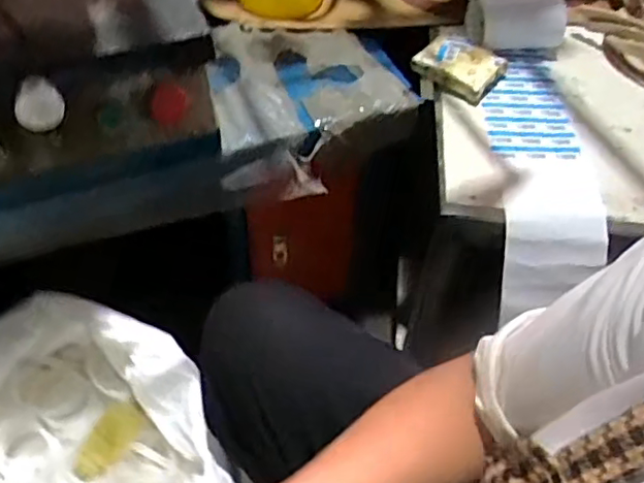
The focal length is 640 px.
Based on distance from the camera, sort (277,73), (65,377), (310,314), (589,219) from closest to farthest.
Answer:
(310,314)
(589,219)
(65,377)
(277,73)

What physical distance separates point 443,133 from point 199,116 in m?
0.283

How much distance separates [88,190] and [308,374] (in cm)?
33.7

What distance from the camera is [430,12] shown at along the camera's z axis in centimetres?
92.4

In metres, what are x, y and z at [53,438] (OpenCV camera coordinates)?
(-0.307, 0.225, 0.737)

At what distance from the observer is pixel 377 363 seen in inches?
23.40

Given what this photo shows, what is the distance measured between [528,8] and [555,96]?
121mm

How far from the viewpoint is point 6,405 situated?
73.4 cm

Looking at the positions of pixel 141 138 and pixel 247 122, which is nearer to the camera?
pixel 141 138

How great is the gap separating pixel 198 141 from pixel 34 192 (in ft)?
0.613

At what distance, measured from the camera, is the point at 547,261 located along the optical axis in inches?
27.17

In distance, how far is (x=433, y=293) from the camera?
80.0 centimetres

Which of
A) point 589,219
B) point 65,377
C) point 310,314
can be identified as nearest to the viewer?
point 310,314

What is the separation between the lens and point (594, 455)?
0.961ft

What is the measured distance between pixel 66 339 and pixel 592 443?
627 millimetres

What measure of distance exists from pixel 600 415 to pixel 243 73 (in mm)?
658

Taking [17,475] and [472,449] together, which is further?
[17,475]

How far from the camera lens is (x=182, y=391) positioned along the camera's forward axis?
2.258 feet

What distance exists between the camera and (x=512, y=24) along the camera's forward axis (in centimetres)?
83.2

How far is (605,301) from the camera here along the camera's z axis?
35.0cm

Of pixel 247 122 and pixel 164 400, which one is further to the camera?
pixel 247 122

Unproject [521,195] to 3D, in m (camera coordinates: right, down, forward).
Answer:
(0.220, -0.051, 0.710)

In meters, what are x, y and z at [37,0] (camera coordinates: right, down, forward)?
(-0.293, -0.248, 0.664)
